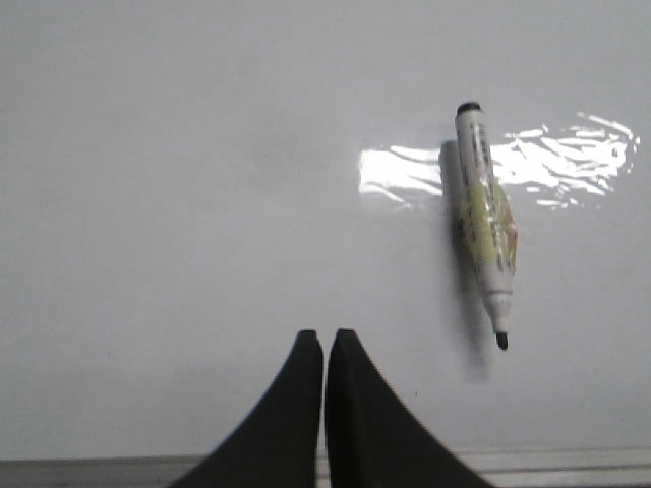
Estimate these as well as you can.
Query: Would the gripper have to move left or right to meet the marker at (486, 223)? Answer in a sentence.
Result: With the gripper as reference, the marker at (486, 223) sits to the right.
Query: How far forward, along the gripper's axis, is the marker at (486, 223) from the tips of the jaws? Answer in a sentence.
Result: The forward offset of the marker at (486, 223) from the gripper's fingertips along the tool axis is 13.8 cm.
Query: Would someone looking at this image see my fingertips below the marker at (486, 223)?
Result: Yes.
